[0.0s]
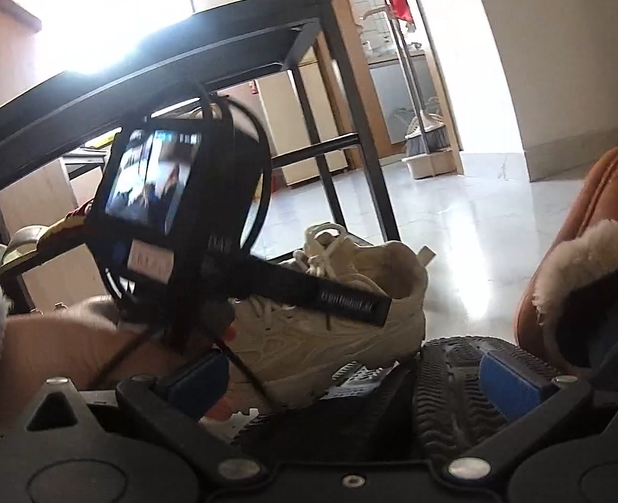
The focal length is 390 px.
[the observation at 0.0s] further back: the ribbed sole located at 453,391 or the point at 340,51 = point at 340,51
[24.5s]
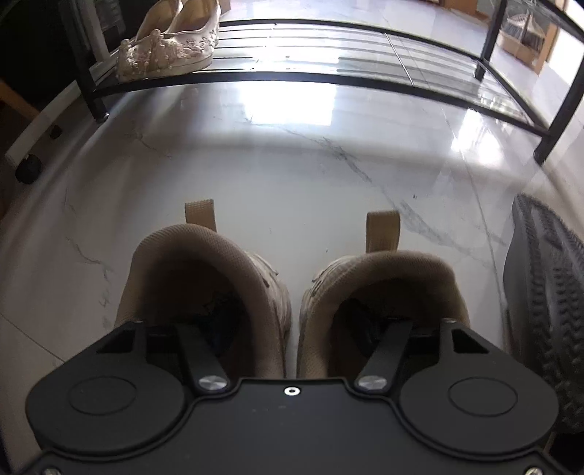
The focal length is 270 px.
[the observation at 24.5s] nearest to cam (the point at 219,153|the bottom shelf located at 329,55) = point at 219,153
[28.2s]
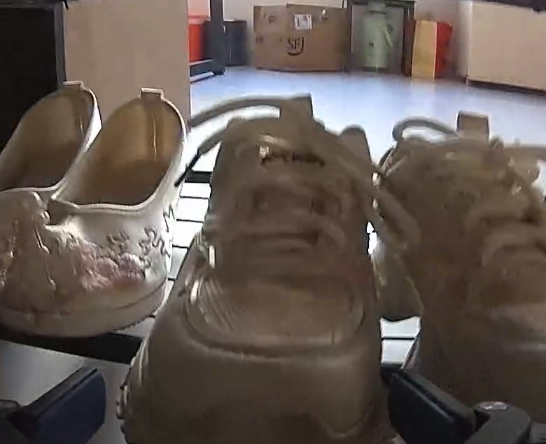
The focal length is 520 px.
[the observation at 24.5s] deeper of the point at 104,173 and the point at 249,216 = point at 104,173
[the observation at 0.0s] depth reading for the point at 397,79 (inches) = 104.9
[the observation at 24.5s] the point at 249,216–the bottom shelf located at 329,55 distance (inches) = 15.2
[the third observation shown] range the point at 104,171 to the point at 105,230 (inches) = 3.6
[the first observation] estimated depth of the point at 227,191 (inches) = 6.2
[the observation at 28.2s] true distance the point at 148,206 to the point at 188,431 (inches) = 8.2
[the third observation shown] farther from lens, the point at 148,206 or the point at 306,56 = point at 306,56
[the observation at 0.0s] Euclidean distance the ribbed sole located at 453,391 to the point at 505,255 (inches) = 17.5
